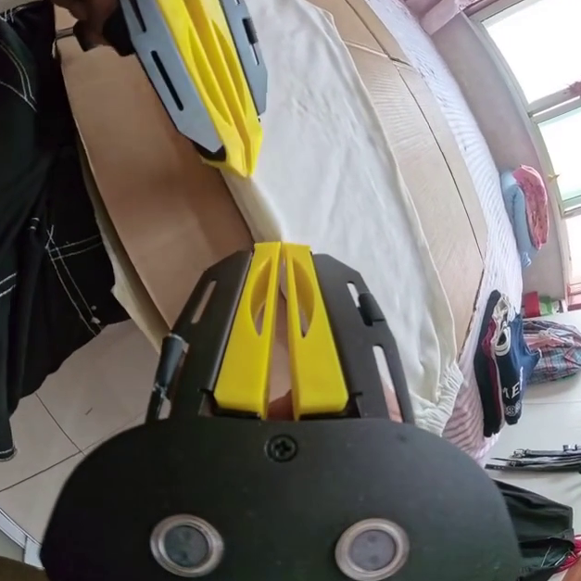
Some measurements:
what depth is point (442, 56) at
Maybe 1.859 metres.

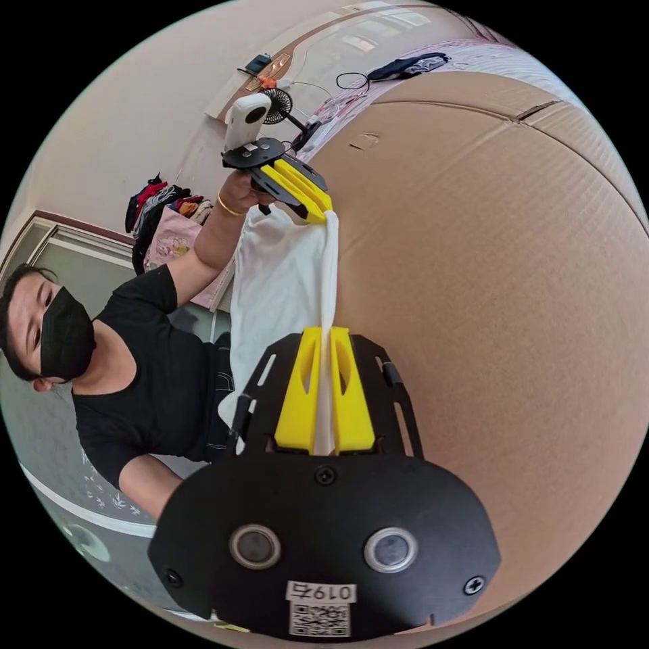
what depth is point (177, 218) at
Maybe 0.972 metres.

